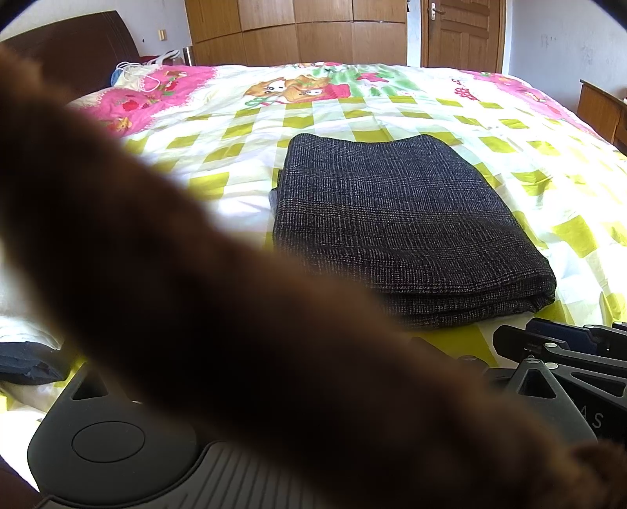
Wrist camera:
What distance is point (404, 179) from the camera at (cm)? 25.4 cm
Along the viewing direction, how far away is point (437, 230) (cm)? 21.0 cm
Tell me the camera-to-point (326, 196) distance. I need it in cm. 23.3 cm
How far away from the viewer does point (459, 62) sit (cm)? 203.0 cm
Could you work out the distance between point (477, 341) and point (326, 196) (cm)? 15.9 cm
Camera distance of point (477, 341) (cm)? 16.9 cm
